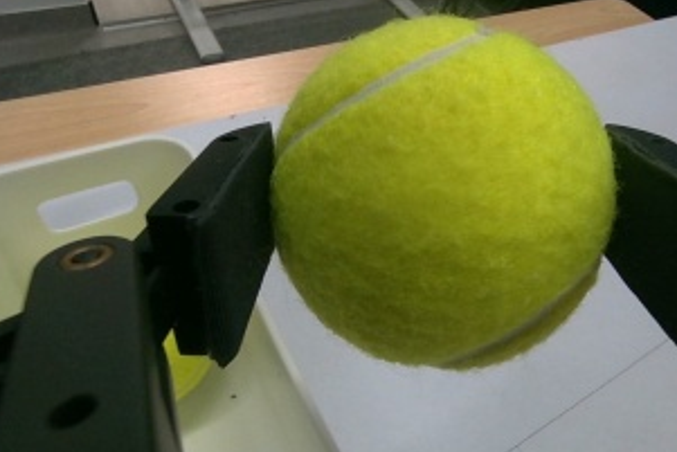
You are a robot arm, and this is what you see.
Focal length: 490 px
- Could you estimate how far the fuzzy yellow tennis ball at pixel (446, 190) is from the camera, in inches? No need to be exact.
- 3 inches.
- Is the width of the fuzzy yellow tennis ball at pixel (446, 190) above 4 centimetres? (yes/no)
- yes
